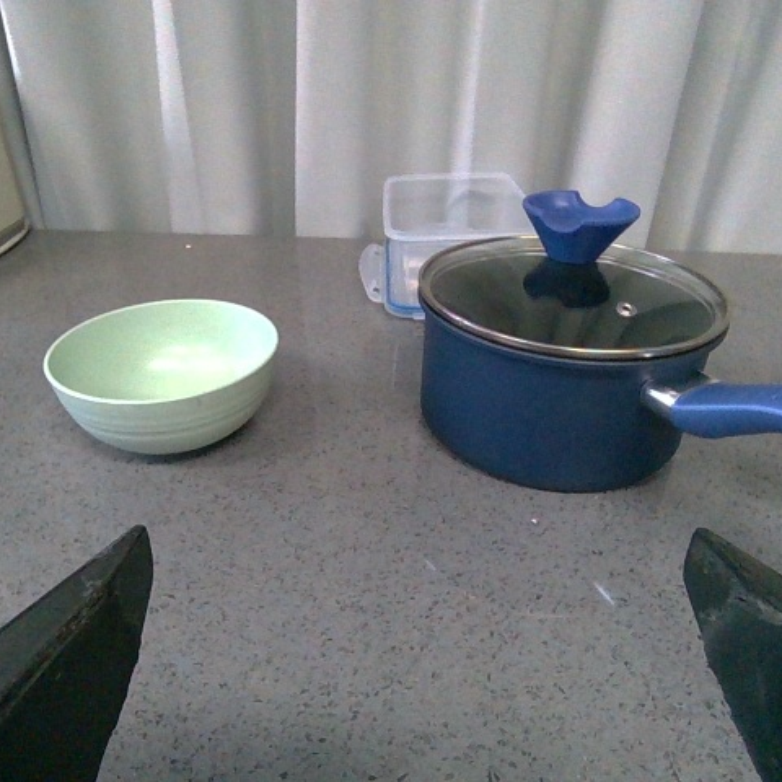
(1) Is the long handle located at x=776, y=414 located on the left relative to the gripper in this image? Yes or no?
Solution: No.
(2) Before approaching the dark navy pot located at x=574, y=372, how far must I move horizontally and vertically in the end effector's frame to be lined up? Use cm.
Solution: Right by 9.4 centimetres, down by 7.0 centimetres.
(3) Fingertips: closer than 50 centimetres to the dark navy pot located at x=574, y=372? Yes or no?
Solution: Yes.
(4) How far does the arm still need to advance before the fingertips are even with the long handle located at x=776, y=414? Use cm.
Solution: About 14.2 centimetres.
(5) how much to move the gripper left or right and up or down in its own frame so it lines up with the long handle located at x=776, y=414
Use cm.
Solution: Right by 15.9 centimetres, down by 6.3 centimetres.
